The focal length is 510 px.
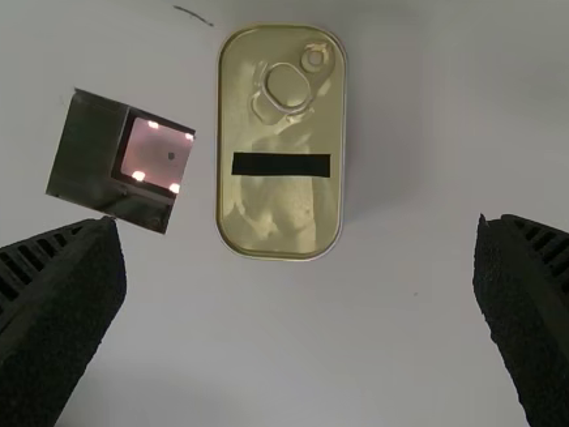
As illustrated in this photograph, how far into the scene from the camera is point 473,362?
0.267m

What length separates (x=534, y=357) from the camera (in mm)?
81

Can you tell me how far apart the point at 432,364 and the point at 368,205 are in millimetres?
93

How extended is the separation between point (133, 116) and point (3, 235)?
10.4 cm

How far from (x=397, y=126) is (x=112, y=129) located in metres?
0.154

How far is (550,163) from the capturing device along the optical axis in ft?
0.817

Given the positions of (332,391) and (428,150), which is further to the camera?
(332,391)

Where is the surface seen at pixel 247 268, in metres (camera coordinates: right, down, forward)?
(-0.020, 0.030, 0.284)

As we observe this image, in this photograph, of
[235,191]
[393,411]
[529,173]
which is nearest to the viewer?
[235,191]

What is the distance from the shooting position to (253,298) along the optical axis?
0.285m

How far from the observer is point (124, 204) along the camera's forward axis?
291 millimetres

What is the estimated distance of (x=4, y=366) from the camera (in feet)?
0.247

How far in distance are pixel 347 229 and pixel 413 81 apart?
84 mm

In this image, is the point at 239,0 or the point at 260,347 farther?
the point at 260,347

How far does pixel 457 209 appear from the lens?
10.23 inches

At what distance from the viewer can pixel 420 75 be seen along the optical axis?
256mm

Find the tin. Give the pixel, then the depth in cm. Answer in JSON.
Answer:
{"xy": [281, 199], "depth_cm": 22.2}

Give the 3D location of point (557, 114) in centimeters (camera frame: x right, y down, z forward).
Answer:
(13.8, -5.0, 24.5)
